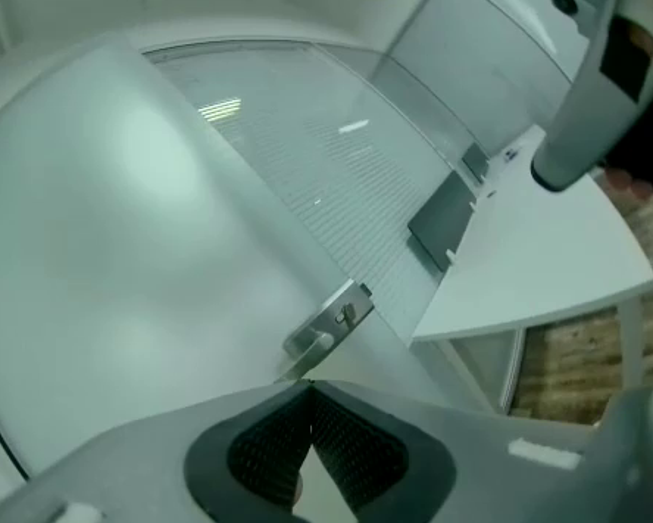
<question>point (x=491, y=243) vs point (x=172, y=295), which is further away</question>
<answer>point (x=491, y=243)</answer>
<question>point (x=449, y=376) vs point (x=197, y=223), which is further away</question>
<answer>point (x=449, y=376)</answer>
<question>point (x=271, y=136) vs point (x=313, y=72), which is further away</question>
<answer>point (x=313, y=72)</answer>
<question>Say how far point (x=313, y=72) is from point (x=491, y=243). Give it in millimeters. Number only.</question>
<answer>1272</answer>
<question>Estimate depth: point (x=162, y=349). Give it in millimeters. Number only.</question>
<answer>361</answer>
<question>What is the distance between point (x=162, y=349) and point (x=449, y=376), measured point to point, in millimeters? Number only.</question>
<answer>855</answer>
